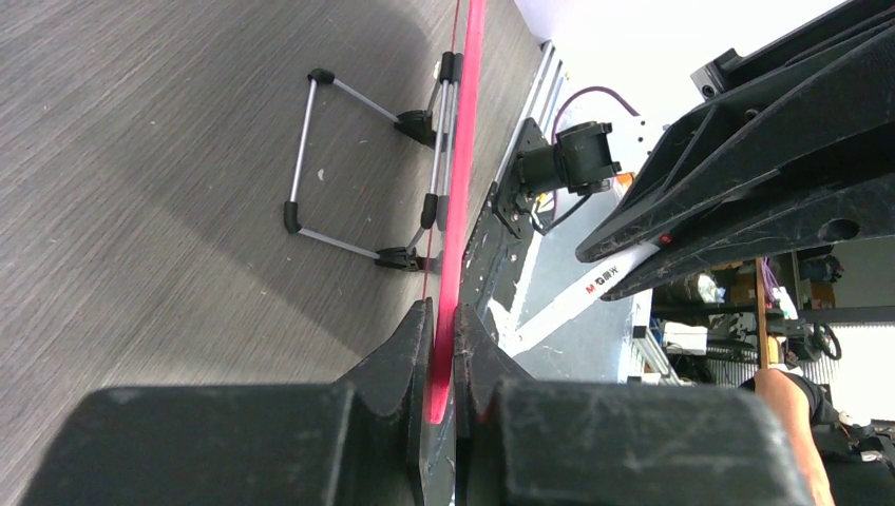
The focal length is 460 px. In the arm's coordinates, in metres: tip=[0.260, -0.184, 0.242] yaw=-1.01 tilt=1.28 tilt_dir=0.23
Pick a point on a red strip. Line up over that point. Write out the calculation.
Red strip: at (455, 231)
Going straight down, the gripper lands at: (183, 341)
Error right in the picture ≈ -0.002 m
Error up in the picture ≈ 0.025 m
Picture right, in the arm's axes = (cos(yaw), sin(yaw)) = (cos(-1.01), sin(-1.01)) = (0.532, -0.847)
Picture up, in the arm's axes = (-sin(yaw), cos(yaw)) = (0.847, 0.532)
Move = error right × picture right + error up × picture up = -0.002 × (0.532, -0.847) + 0.025 × (0.847, 0.532) = (0.020, 0.015) m
Target = tip + move = (0.260, -0.184) + (0.020, 0.015) = (0.280, -0.169) m
Distance to move = √(0.020² + 0.015²) = 0.025 m
Lined up before the move (within 0.02 m)? 0.025 ≥ 0.02, so no
